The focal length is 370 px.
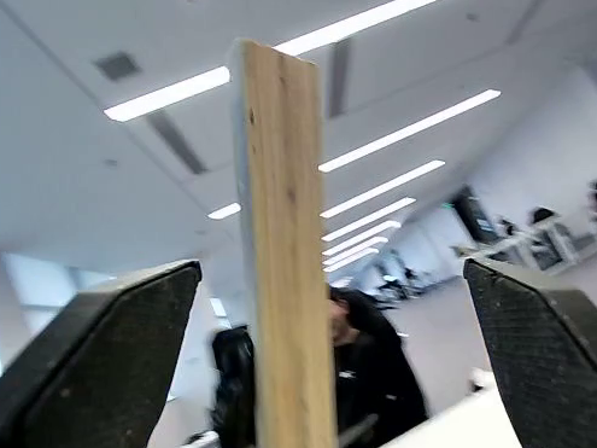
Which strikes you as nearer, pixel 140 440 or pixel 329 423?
pixel 140 440

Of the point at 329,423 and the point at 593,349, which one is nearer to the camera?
the point at 593,349

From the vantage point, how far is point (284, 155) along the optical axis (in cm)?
16.4

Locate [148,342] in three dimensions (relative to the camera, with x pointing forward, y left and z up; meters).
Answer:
(0.072, 0.029, -0.023)

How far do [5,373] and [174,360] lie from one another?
0.03 metres

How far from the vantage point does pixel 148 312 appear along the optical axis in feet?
0.24

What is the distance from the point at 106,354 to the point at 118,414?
0.43 inches

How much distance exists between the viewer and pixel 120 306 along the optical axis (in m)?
0.07

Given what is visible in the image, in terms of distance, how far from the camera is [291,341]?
0.537ft

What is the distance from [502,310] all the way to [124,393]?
0.08 metres

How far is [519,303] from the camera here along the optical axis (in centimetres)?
6.9

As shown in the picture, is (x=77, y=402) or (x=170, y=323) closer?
(x=77, y=402)

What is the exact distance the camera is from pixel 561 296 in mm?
63

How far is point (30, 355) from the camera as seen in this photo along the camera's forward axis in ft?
0.18

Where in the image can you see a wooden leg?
(286, 268)

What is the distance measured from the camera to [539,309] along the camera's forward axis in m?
0.06

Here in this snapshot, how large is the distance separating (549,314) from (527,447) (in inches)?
1.12

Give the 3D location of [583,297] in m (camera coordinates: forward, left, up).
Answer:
(0.063, -0.052, -0.013)
